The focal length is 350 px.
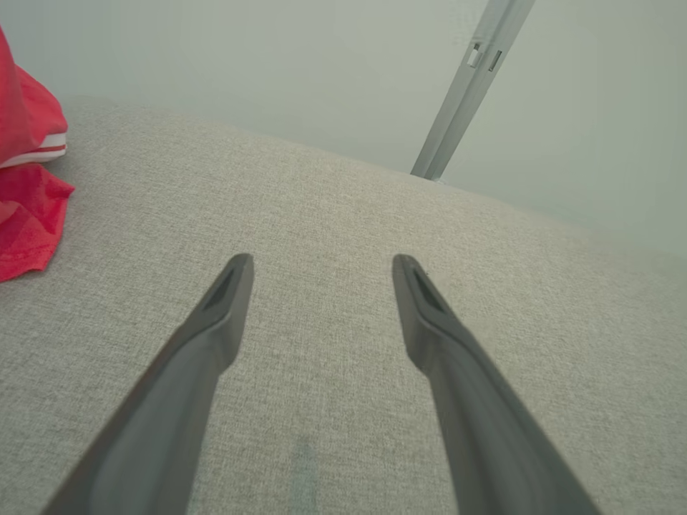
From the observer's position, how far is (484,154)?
0.738 meters

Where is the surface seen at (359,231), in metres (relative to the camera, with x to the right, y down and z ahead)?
(0.013, -0.022, 0.291)

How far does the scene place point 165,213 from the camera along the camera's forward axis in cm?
24.1

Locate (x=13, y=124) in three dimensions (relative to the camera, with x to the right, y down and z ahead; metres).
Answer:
(-0.166, -0.067, 0.154)

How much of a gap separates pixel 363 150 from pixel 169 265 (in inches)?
22.90

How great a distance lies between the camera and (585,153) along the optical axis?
28.65 inches

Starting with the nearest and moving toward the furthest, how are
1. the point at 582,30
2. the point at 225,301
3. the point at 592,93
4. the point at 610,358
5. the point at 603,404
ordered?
the point at 225,301
the point at 603,404
the point at 610,358
the point at 582,30
the point at 592,93

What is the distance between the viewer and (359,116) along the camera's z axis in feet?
2.225

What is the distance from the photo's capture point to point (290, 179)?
32.7cm

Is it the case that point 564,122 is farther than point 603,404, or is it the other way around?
point 564,122

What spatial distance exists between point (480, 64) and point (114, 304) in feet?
2.253

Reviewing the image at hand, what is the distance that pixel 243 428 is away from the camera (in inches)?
6.30

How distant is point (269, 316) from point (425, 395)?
0.098m

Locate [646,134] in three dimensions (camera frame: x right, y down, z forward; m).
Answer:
(0.591, -0.241, 0.699)

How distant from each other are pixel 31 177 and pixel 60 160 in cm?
6.6

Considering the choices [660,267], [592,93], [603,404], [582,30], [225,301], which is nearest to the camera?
[225,301]

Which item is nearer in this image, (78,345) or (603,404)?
(78,345)

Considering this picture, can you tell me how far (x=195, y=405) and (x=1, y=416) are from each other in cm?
13.9

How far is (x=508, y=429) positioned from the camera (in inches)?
2.43

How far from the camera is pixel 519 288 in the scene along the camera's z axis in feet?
0.974

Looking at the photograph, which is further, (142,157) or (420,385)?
(142,157)

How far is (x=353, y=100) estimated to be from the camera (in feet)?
2.161

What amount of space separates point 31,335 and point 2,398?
3.1cm
